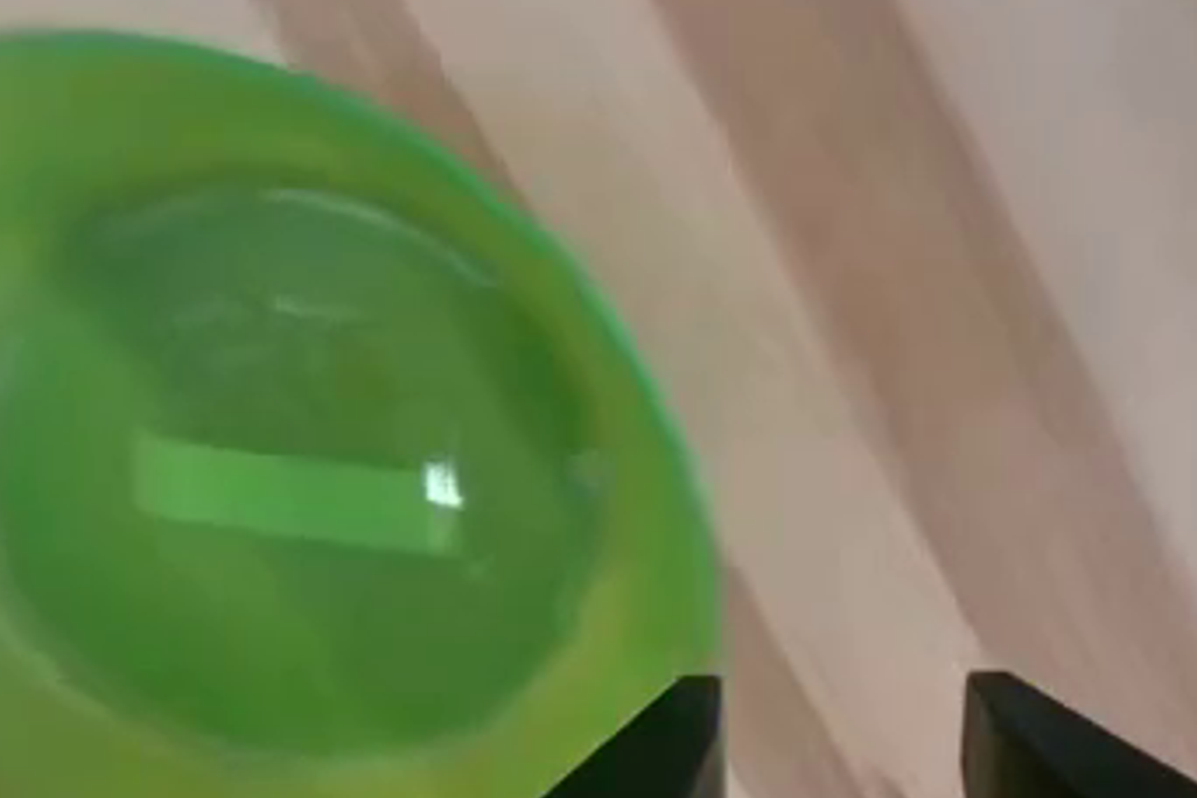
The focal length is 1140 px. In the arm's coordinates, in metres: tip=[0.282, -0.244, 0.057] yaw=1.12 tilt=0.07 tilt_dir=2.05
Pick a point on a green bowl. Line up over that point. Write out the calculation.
Green bowl: pixel (162, 547)
Spot straight below the gripper: (800, 512)
Gap right in the picture ≈ -0.095 m
Gap up in the picture ≈ -0.004 m
Picture right, in the arm's axes = (cos(yaw), sin(yaw)) = (cos(1.12), sin(1.12)) = (0.436, 0.900)
Picture up, in the arm's axes = (-sin(yaw), cos(yaw)) = (-0.900, 0.436)
Move = gap right × picture right + gap up × picture up = -0.095 × (0.436, 0.900) + (-0.004) × (-0.900, 0.436) = (-0.038, -0.087) m
Goal = tip + move = (0.282, -0.244) + (-0.038, -0.087) = (0.244, -0.331) m
Length of the move = √((-0.038)² + (-0.087)²) = 0.095 m
Lined up before the move (within 0.02 m)? 0.095 ≥ 0.02, so no
